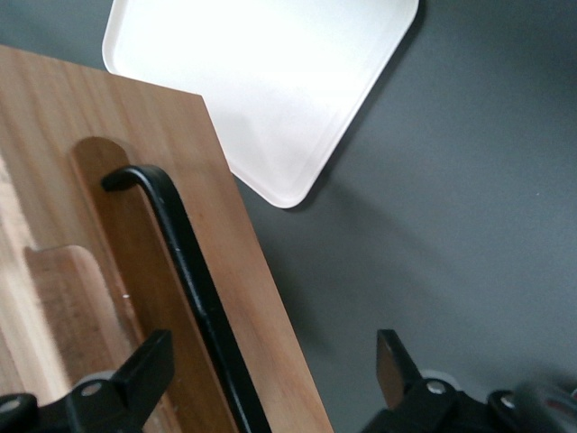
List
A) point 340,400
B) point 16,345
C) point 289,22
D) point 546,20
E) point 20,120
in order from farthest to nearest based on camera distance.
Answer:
1. point 340,400
2. point 289,22
3. point 546,20
4. point 16,345
5. point 20,120

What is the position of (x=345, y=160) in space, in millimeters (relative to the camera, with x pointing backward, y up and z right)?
(-377, 61, 57)

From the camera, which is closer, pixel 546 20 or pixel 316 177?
pixel 546 20

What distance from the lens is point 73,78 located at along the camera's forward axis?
0.546ft

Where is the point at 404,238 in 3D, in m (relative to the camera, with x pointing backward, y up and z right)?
(-0.365, -0.023, 0.117)

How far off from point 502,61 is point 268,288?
0.277 meters

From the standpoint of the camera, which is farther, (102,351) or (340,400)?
(340,400)

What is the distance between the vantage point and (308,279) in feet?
1.394

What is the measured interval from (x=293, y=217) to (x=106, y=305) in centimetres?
28.8

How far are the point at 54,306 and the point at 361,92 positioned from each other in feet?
1.049

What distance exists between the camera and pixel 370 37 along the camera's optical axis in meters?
0.343

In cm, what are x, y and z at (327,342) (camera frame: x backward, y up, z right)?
(-42.9, -15.6, 4.3)

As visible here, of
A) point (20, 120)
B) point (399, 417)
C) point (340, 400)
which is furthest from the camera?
point (340, 400)

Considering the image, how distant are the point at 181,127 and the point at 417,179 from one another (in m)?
0.234

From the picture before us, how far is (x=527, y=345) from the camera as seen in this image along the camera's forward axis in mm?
330

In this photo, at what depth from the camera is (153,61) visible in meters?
0.472

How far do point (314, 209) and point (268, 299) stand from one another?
0.182 metres

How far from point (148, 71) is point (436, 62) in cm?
37.4

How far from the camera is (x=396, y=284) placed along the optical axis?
37.7cm

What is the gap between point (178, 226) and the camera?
0.479 ft

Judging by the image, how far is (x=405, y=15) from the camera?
1.065 ft

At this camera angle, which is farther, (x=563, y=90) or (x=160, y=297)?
(x=563, y=90)

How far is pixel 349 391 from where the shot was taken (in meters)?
0.429
